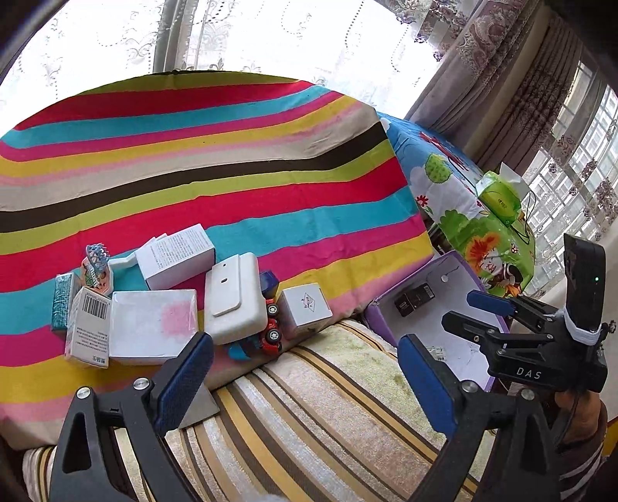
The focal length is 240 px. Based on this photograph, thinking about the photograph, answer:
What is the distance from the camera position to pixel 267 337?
204mm

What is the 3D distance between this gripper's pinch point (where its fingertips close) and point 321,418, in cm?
7.7

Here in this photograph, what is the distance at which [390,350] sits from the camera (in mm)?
232

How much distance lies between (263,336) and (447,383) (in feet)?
0.547

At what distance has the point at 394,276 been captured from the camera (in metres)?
0.349

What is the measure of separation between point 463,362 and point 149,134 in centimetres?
85.7

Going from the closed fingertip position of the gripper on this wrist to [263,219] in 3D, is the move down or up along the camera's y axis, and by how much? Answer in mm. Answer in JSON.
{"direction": "up", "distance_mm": 103}

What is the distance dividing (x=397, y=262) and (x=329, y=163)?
267mm

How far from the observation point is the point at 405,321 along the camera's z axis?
17.28 inches

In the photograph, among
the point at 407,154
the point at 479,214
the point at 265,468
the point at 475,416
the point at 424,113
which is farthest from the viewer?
the point at 424,113

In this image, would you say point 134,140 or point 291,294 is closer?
point 291,294

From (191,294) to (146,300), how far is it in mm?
45

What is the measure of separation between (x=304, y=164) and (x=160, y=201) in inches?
11.71

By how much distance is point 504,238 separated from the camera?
1.398ft

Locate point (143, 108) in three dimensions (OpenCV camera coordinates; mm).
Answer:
(-373, -369, 364)

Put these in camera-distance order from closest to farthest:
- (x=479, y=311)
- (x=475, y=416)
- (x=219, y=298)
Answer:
(x=475, y=416), (x=219, y=298), (x=479, y=311)

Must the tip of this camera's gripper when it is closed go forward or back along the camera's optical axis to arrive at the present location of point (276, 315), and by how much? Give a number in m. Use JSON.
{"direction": "forward", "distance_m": 0.089}

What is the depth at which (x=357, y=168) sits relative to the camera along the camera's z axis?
0.481 meters

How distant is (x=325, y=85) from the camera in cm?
57.6

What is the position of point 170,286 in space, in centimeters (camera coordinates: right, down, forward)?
(-14.6, 2.1, 23.0)

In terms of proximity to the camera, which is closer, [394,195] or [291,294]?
[291,294]

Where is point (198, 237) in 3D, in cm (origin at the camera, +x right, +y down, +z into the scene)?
(-11.6, -3.3, 24.0)

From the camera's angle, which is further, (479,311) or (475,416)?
(479,311)

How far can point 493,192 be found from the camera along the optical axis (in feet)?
1.464

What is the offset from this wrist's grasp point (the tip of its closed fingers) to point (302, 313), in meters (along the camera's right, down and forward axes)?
(-0.002, 0.009, 0.091)

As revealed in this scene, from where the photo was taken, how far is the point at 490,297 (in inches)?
7.64

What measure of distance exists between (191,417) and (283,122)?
1.951ft
